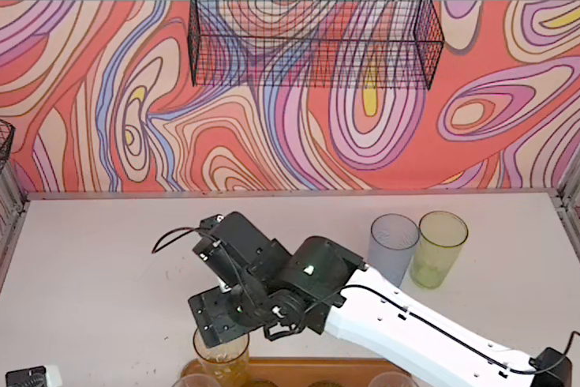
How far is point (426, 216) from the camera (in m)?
1.010
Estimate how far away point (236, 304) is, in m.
0.662
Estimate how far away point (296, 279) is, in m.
0.535
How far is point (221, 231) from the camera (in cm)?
57.1
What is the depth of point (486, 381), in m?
0.491
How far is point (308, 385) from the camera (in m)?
0.849
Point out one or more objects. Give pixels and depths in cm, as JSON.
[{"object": "green tall glass", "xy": [442, 234], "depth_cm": 98.3}]
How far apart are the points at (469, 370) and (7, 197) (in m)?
1.053
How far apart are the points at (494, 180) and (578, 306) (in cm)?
33.8
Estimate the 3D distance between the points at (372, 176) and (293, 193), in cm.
17.6
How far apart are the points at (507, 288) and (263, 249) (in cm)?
67.7
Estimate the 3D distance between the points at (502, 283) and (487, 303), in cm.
5.9
